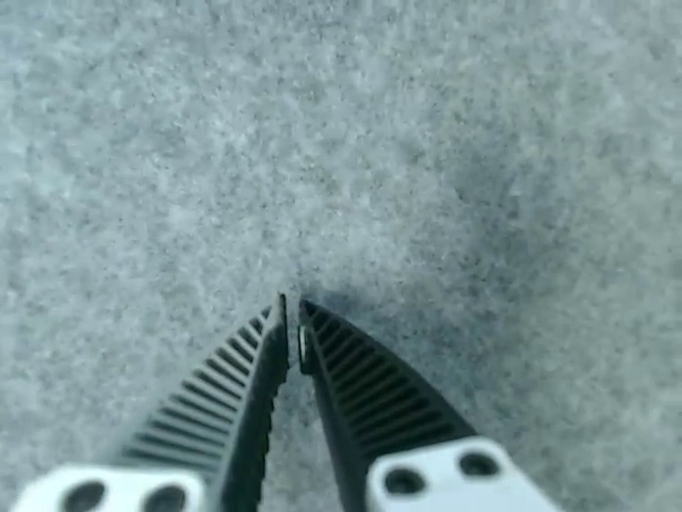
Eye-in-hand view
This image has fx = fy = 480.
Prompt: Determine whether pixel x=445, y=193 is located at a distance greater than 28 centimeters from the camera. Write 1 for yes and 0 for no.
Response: 0

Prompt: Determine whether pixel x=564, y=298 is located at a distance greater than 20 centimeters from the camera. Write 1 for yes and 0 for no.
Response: 0

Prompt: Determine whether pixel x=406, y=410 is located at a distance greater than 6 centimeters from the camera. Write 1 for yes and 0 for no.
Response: 1

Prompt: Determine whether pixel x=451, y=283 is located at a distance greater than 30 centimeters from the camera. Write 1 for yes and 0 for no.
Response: 0

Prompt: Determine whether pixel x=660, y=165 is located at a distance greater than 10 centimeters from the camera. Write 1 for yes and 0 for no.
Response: 1

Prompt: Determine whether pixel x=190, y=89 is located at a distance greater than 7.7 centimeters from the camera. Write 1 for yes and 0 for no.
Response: 1

